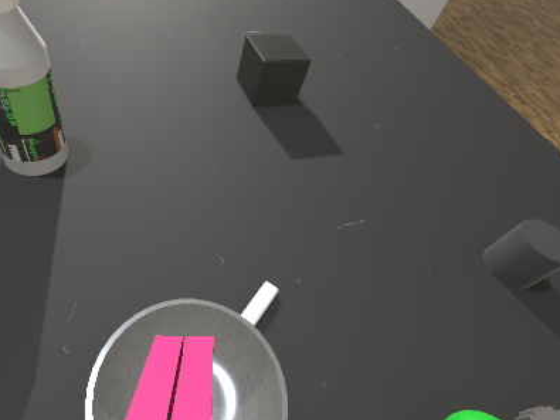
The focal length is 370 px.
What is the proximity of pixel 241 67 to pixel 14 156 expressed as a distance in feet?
0.821

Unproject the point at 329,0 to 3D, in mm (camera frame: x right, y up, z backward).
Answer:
(72, 346, -646)

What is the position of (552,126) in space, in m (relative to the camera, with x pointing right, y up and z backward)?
(1.380, 0.429, -2.258)

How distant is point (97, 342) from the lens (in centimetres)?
20.0

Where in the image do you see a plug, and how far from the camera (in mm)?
(260, 302), 245 mm

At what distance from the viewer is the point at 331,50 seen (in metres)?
0.529

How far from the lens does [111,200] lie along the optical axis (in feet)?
0.873

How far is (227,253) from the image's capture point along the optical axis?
10.59 inches

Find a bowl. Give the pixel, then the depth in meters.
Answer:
(236, 392), 0.205 meters

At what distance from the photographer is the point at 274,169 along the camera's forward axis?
343 millimetres

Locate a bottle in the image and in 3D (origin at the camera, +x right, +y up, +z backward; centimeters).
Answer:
[10, 71], at (-16.3, 8.4, -19.7)

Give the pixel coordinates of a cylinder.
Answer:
[529,254]

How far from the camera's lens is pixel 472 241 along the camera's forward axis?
35.5 centimetres

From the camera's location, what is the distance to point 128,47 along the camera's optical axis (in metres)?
0.406

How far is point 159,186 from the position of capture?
0.290m
